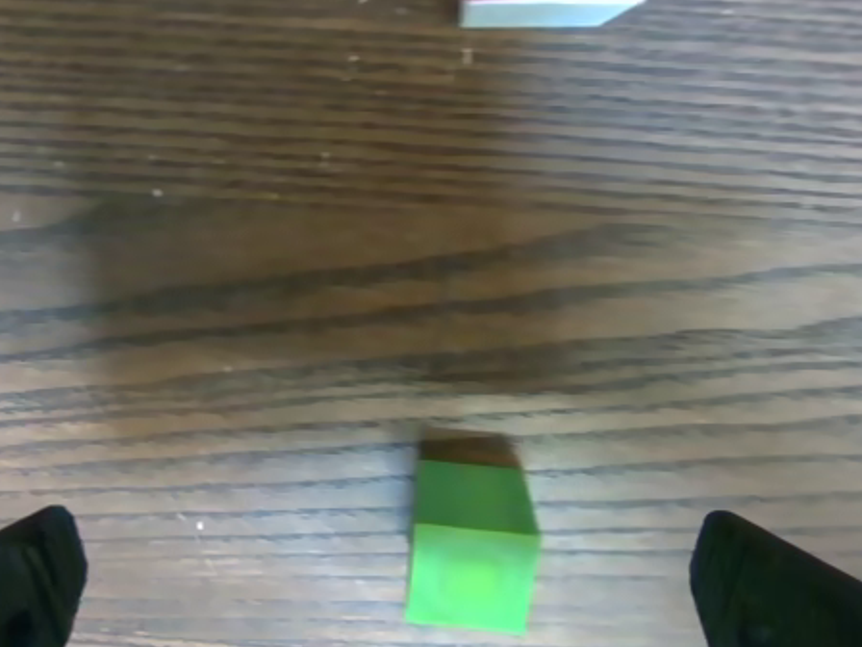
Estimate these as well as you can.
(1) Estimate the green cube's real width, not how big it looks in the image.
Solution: 25 mm, roughly.
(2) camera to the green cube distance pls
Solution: The camera is 131 mm from the green cube.
